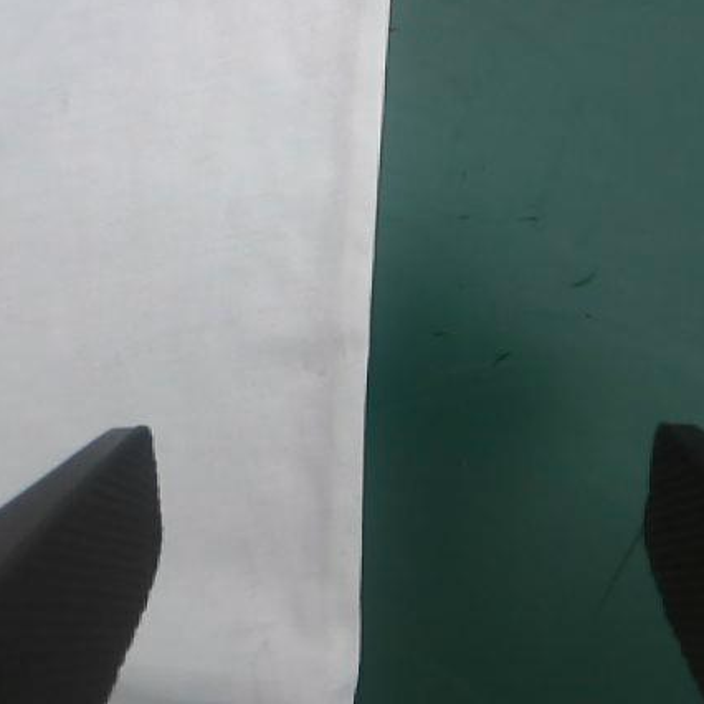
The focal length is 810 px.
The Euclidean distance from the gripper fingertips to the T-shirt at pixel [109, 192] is 154 mm.
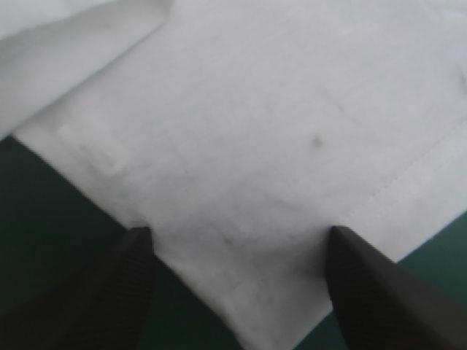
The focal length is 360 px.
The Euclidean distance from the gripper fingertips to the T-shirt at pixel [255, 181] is 26 mm.
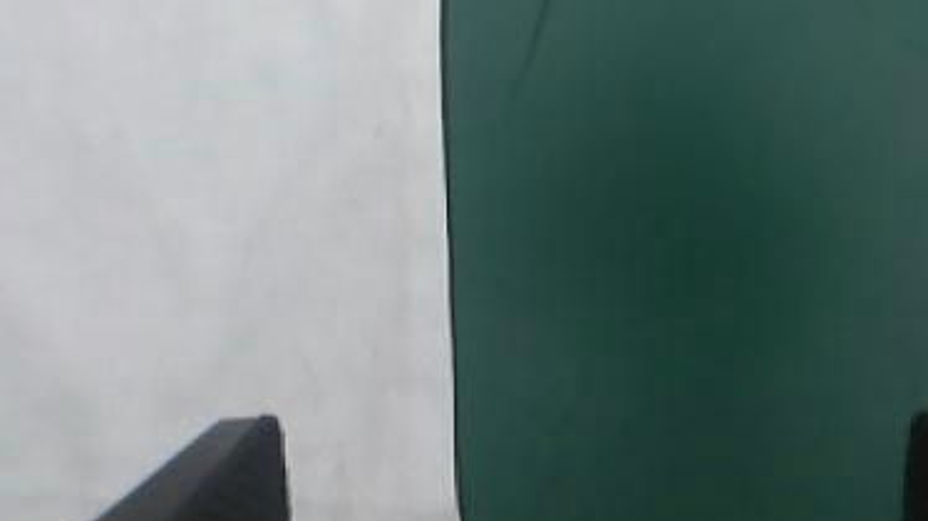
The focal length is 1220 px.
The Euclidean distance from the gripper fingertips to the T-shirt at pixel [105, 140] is 191 mm.
